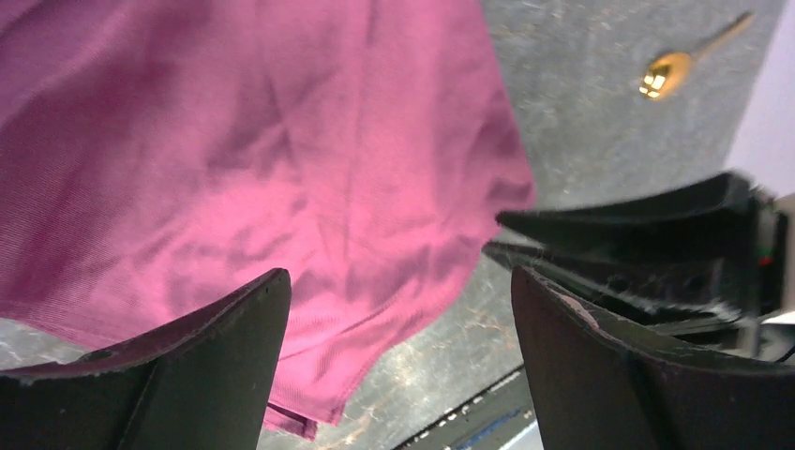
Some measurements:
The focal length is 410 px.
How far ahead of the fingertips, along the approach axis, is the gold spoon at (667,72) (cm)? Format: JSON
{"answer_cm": 26.1}

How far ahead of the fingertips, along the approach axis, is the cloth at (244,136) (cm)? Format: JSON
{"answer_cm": 6.3}

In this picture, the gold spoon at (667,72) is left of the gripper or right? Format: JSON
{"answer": "right"}

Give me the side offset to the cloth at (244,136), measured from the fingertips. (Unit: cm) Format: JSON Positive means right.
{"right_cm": -6.8}

